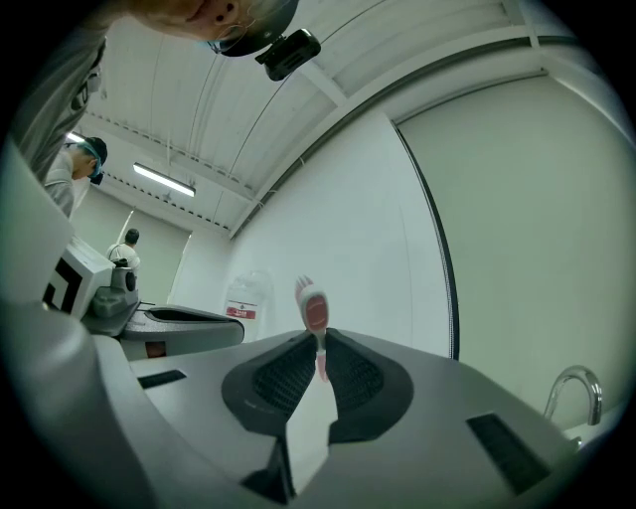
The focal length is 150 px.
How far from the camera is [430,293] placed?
13.69 inches

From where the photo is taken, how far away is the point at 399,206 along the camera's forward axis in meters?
0.522

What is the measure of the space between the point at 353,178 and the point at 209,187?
284.1 centimetres

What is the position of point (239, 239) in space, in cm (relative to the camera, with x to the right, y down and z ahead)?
(-171.8, -32.6, 302.2)

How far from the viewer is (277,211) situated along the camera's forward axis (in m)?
1.654

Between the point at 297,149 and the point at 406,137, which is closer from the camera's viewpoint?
the point at 406,137

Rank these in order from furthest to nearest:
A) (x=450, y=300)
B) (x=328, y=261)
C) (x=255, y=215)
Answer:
(x=255, y=215)
(x=328, y=261)
(x=450, y=300)

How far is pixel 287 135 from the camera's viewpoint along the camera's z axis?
148.4cm

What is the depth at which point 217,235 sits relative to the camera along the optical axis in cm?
359.8

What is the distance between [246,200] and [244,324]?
2.131m

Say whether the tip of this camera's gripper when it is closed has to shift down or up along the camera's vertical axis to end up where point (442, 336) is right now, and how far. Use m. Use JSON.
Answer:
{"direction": "down", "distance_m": 0.153}

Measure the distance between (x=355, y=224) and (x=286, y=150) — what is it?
5.441 ft

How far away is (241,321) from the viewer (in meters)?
0.881

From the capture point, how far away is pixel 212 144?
1537 mm

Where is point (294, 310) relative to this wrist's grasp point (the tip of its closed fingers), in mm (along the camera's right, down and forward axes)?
(-124, 248, 657)

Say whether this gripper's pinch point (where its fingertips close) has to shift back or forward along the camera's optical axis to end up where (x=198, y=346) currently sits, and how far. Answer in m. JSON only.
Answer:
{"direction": "back", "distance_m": 0.018}

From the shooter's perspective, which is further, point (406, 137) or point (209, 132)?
point (209, 132)

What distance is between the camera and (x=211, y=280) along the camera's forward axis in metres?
3.161

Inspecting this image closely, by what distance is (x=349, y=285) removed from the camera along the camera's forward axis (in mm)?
566

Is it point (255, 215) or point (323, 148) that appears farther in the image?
point (255, 215)

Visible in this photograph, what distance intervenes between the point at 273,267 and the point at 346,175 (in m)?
0.852

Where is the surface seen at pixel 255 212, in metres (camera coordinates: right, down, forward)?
(-1.238, -0.819, 2.747)

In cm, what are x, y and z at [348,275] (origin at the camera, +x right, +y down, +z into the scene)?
(11.6, 8.7, 58.8)

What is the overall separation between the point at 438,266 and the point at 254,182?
102.93 inches

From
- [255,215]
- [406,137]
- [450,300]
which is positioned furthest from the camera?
[255,215]

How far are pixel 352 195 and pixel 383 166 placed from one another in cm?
22.0

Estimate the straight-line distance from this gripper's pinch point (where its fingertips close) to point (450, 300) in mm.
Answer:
439
